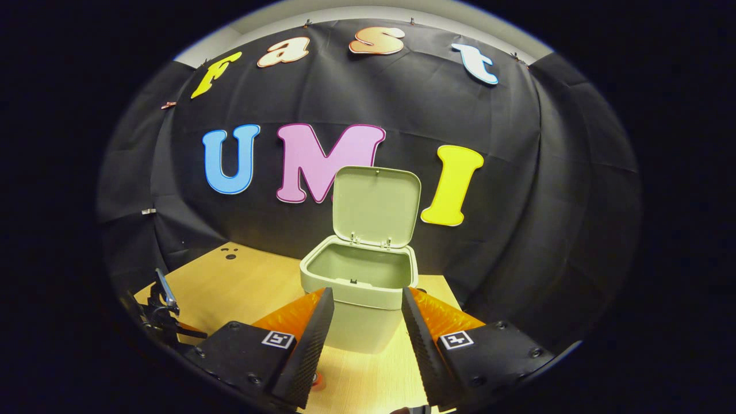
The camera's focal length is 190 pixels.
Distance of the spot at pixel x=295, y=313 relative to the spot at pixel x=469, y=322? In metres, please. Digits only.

0.108

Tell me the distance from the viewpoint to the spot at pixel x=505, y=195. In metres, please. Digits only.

0.517

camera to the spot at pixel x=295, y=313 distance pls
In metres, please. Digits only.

0.095

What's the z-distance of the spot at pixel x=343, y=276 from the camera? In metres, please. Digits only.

0.497

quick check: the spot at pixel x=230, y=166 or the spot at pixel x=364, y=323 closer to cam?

spot at pixel x=364, y=323

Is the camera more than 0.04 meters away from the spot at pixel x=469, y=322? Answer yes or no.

yes

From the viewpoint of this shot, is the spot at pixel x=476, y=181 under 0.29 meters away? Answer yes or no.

no

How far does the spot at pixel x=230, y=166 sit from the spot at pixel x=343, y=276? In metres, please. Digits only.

0.612

